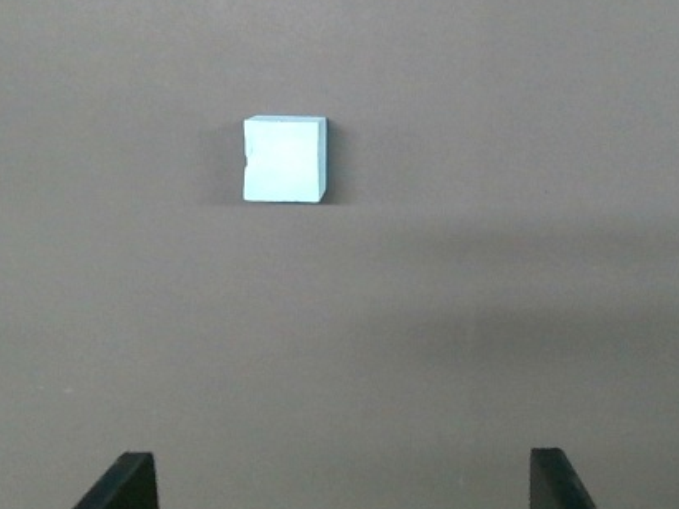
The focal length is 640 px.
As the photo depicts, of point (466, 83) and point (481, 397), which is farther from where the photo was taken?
point (481, 397)

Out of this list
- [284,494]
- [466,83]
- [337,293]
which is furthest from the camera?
[284,494]

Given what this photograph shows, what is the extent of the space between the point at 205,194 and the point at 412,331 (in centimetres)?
21.9

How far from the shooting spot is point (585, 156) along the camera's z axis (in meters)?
0.529

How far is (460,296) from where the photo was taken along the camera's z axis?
57.0cm

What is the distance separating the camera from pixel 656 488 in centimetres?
60.6

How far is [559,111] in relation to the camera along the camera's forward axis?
0.521 meters

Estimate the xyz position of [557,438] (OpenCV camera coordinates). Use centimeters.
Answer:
(20.9, 17.7, 59.9)

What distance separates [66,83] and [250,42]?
0.157 m

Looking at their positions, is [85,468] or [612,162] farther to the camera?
[85,468]

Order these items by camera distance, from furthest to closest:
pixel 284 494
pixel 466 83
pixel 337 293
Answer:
pixel 284 494 > pixel 337 293 > pixel 466 83

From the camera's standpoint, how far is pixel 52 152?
0.562 m

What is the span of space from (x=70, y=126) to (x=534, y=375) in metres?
0.465

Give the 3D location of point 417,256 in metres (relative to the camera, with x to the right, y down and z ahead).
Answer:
(0.069, 0.002, 0.563)

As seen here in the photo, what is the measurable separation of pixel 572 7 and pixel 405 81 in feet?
0.479

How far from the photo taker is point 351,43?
520 millimetres

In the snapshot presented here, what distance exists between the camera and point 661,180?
529 mm

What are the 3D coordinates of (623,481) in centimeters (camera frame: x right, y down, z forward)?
(27.8, 22.3, 60.7)

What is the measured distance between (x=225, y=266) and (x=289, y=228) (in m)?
0.068

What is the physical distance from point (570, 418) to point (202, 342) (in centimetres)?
35.3

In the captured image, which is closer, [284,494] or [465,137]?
[465,137]

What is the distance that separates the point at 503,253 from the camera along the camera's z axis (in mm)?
556

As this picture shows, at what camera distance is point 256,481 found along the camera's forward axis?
0.633m
